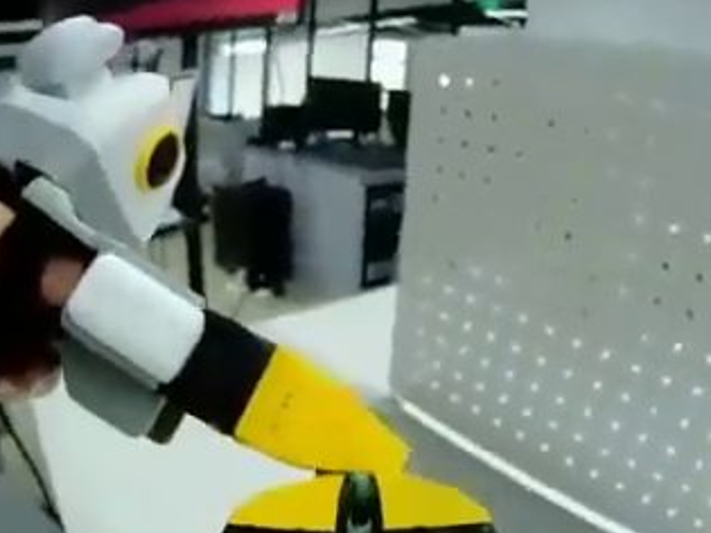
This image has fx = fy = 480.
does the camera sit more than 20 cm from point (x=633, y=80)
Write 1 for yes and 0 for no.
1
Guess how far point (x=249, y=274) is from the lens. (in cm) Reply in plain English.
From the viewpoint of this photo, point (x=249, y=274) is 268.9 cm away.
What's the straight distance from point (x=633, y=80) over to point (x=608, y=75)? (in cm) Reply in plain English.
distance from point (x=633, y=80) to point (x=608, y=75) is roughly 1.9 cm
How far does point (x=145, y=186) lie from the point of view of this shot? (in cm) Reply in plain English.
Point (x=145, y=186) appears at a camera distance of 16.3 cm.
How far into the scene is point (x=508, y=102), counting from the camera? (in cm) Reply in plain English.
Seen from the camera, point (x=508, y=102) lies at a depth of 33.5 cm.
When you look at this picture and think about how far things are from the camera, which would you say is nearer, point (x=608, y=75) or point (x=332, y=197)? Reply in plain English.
Weighing point (x=608, y=75) against point (x=332, y=197) for camera distance, the nearer is point (x=608, y=75).
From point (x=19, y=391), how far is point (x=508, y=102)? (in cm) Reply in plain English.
In the real scene, point (x=19, y=391) and point (x=508, y=102) are separated by 35.2 cm, point to point.
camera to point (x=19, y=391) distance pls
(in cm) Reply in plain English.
The range from the camera to point (x=19, y=391) is 13.3 cm.
